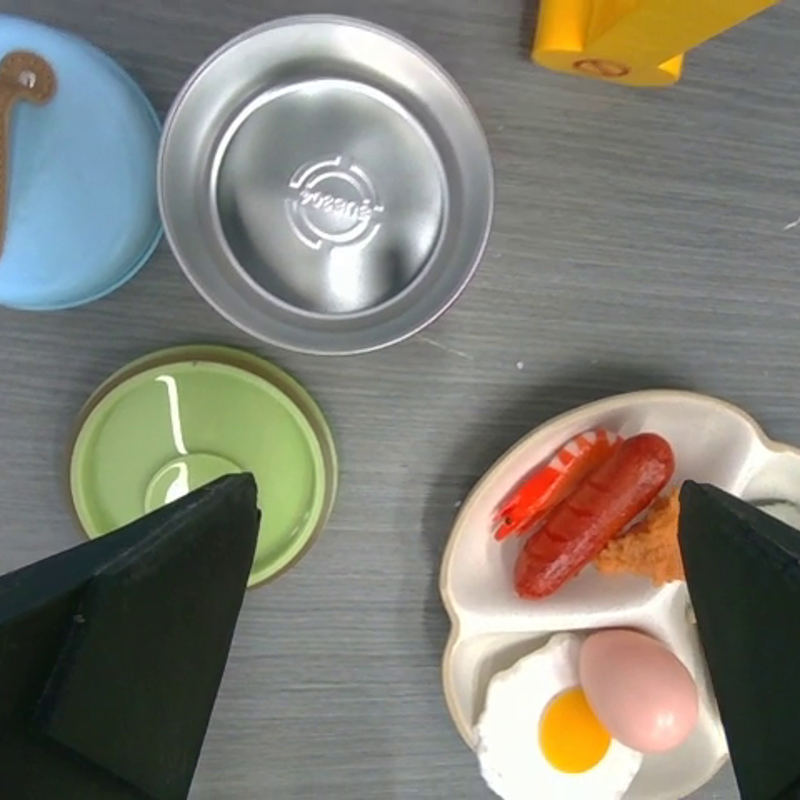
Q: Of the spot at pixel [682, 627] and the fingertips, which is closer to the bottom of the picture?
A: the spot at pixel [682, 627]
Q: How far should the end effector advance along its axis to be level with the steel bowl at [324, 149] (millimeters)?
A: 190
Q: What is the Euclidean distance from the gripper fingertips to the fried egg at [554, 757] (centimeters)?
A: 24.6
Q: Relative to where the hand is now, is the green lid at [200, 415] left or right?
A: left
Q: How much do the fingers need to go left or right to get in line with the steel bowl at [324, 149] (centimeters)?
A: 6.1 left
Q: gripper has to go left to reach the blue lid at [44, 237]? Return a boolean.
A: true
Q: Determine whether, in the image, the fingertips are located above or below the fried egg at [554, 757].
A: above
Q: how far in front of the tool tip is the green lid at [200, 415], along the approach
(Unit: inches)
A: 4.4
